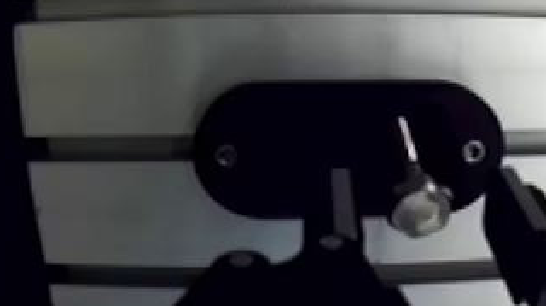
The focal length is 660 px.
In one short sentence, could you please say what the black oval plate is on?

The black oval plate is on a pale grey slatted surface.

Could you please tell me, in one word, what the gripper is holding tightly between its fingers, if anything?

Nothing

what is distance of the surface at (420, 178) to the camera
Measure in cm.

17.6

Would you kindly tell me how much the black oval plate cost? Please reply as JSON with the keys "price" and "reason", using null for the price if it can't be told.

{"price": null, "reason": "The price of the plate can't be told from the photo."}

